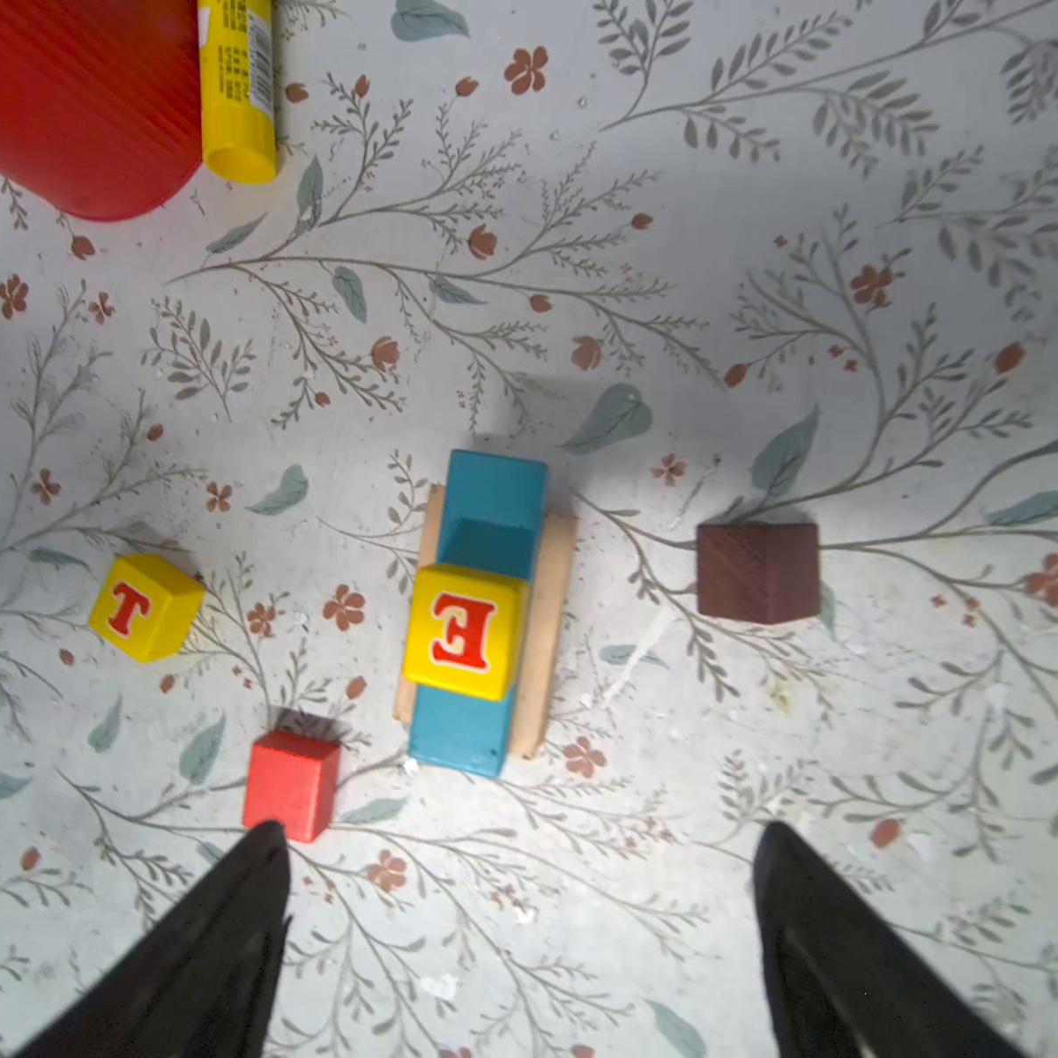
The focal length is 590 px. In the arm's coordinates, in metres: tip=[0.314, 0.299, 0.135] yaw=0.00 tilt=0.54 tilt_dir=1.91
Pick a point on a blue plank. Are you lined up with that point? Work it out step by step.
Blue plank: pixel (491, 495)
Where the gripper would land: (584, 680)
Error right in the image ≈ -0.024 m
Error up in the image ≈ 0.060 m
Image right, in the arm's axes = (cos(yaw), sin(yaw)) = (cos(0.00), sin(0.00)) = (1.000, 0.000)
Image up, in the arm's axes = (-sin(yaw), cos(yaw)) = (0.000, 1.000)
Move = error right · image right + error up · image up = -0.024 · (1.000, 0.000) + 0.060 · (0.000, 1.000) = (-0.024, 0.060) m
Goal = tip + move = (0.314, 0.299) + (-0.024, 0.060) = (0.290, 0.359) m
Distance to move = √((-0.024)² + 0.060²) = 0.065 m
Lined up (within 0.02 m)? 0.065 ≥ 0.02, so no
